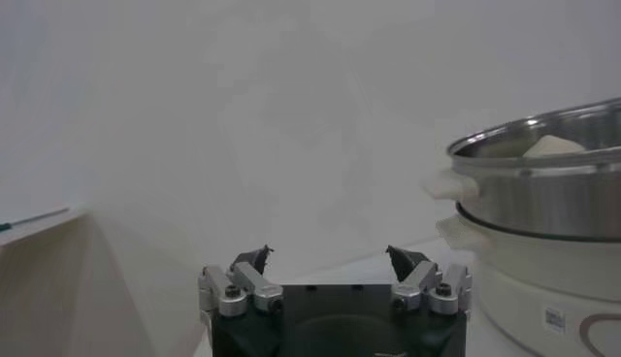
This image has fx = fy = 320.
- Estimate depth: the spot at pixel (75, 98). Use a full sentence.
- The distance from the camera to the spot at pixel (75, 98) comes out to 25.1 inches.
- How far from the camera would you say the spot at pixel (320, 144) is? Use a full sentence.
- The spot at pixel (320, 144) is at a depth of 25.9 inches.
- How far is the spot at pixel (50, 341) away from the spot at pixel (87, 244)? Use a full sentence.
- Going straight from the spot at pixel (50, 341) to the spot at pixel (87, 244) covers 10.8 inches.
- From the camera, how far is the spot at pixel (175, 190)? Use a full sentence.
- The spot at pixel (175, 190) appears at a camera distance of 26.6 inches.
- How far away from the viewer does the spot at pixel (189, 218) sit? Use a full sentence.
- The spot at pixel (189, 218) lies at roughly 27.1 inches from the camera.
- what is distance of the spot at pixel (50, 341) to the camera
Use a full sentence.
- The distance from the camera to the spot at pixel (50, 341) is 29.5 inches.
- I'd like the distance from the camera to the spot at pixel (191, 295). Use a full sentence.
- The scene depth at the spot at pixel (191, 295) is 28.5 inches.
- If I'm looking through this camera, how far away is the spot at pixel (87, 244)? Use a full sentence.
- From where the picture was taken, the spot at pixel (87, 244) is about 27.6 inches away.
